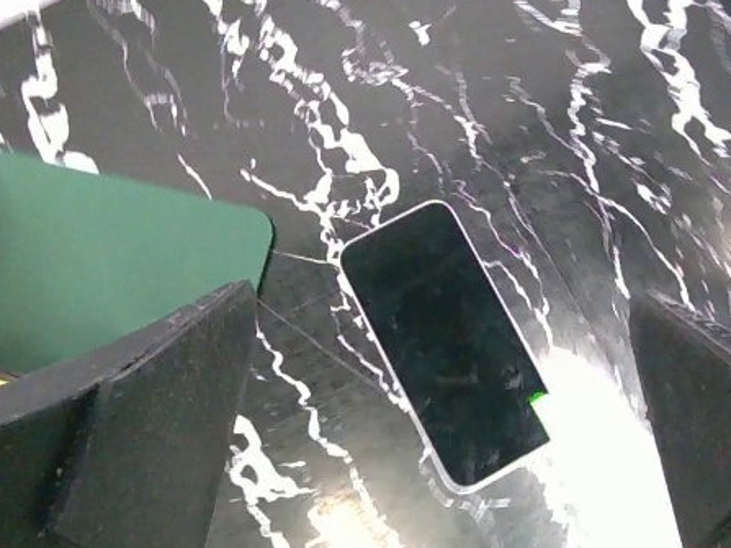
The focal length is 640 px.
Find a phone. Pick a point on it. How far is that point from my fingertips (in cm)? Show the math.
Where the fingertips would meet: at (445, 301), depth ≈ 14.9 cm
Phone: at (453, 350), depth ≈ 34.4 cm
Forward = object depth - fingertip depth = 34.4 - 14.9 = 19.5 cm
Right of the fingertips ≈ 0.2 cm
Down from the fingertips ≈ 5.2 cm
Straight-line distance = sqrt(forward^2 + right^2 + down^2) = sqrt(19.5^2 + 0.2^2 + 5.2^2) = 20.2 cm
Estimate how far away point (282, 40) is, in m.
0.384
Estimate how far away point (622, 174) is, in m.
0.370
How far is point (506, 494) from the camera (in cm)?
33.8
